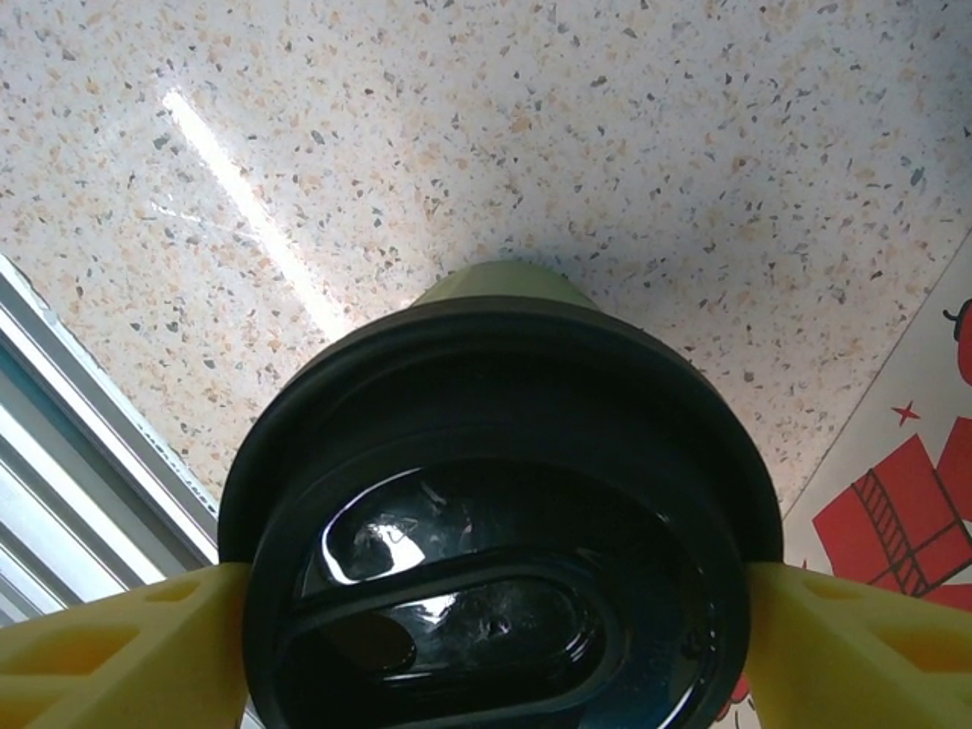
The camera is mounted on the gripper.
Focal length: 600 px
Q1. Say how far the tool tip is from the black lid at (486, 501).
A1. 0.022 m

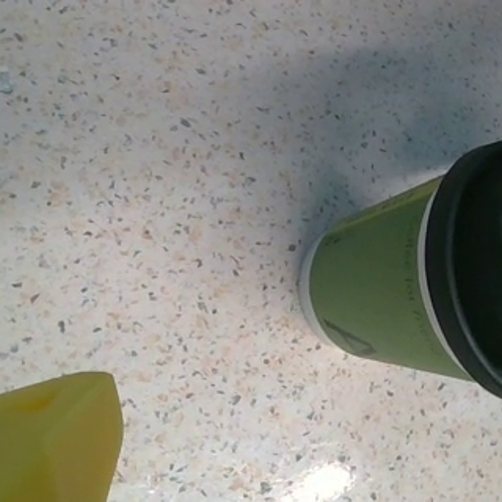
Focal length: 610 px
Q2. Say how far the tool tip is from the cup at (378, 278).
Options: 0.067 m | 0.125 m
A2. 0.125 m

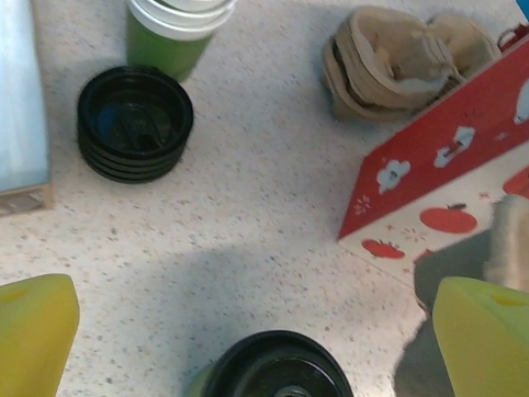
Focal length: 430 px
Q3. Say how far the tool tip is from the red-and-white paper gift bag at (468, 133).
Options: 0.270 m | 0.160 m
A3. 0.270 m

